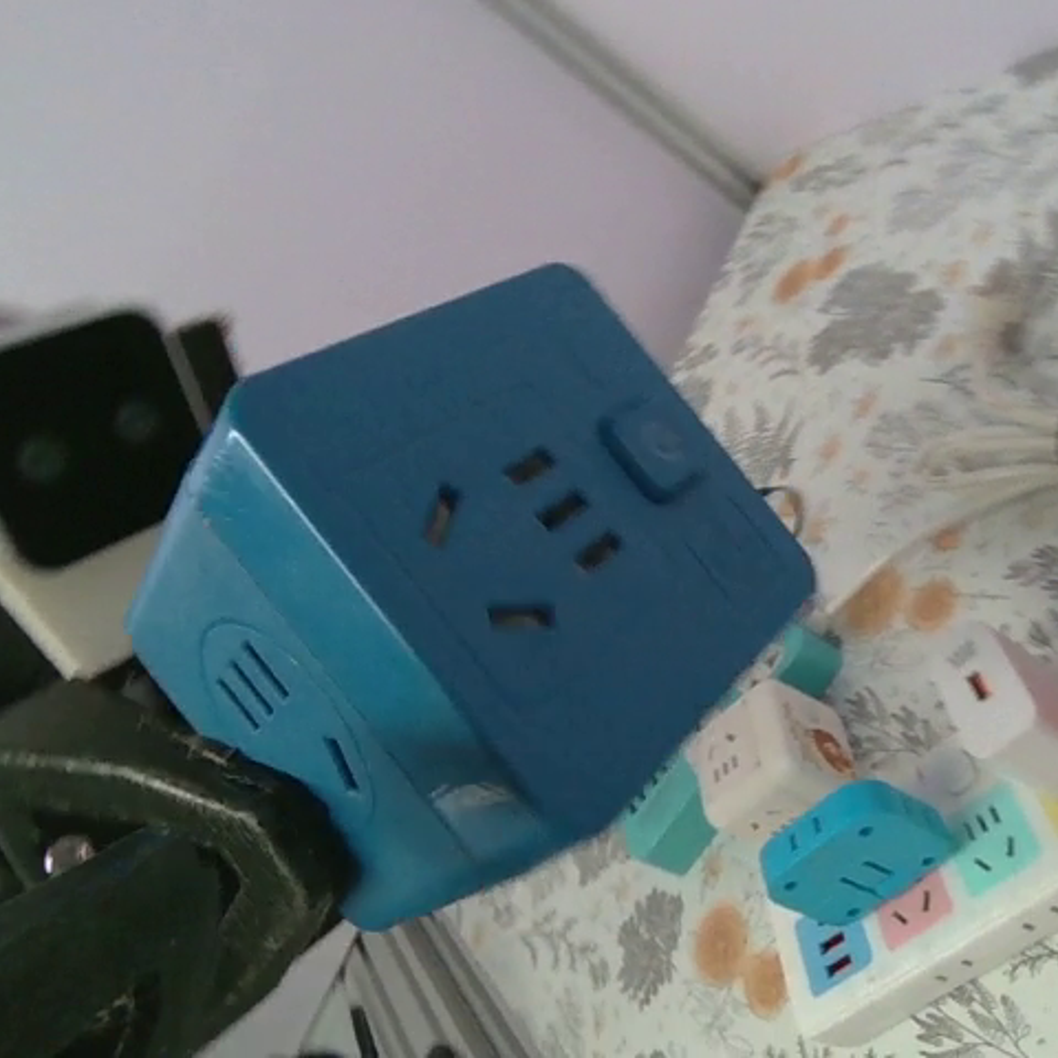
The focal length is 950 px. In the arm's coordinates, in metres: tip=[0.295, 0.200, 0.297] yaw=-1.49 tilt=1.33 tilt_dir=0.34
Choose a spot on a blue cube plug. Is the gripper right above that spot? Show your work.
Blue cube plug: at (477, 574)
Going straight down, the gripper lands at: (666, 873)
Gap right in the picture ≈ 0.001 m
Gap up in the picture ≈ 0.023 m
Picture right, in the arm's axes = (cos(yaw), sin(yaw)) = (cos(-1.49), sin(-1.49)) = (0.081, -0.997)
Picture up, in the arm's axes = (-sin(yaw), cos(yaw)) = (0.997, 0.081)
Move = gap right × picture right + gap up × picture up = 0.001 × (0.081, -0.997) + 0.023 × (0.997, 0.081) = (0.023, 0.001) m
Target = tip + move = (0.295, 0.200) + (0.023, 0.001) = (0.318, 0.201) m
Length of the move = √(0.023² + 0.001²) = 0.023 m
Lined up (within 0.02 m)? 0.023 ≥ 0.02, so no
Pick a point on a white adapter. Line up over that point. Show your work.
White adapter: at (1023, 726)
Going straight down, the gripper lands at: (666, 873)
Gap right in the picture ≈ -0.052 m (measured parallel to the ground, though from here the point appears right of the landing spot)
Gap up in the picture ≈ 0.134 m
Picture right, in the arm's axes = (cos(yaw), sin(yaw)) = (cos(-1.49), sin(-1.49)) = (0.081, -0.997)
Picture up, in the arm's axes = (-sin(yaw), cos(yaw)) = (0.997, 0.081)
Move = gap right × picture right + gap up × picture up = -0.052 × (0.081, -0.997) + 0.134 × (0.997, 0.081) = (0.129, 0.063) m
Target = tip + move = (0.295, 0.200) + (0.129, 0.063) = (0.424, 0.263) m
Length of the move = √(0.129² + 0.063²) = 0.144 m
Lined up to begin with (within 0.02 m)? 0.144 ≥ 0.02, so no
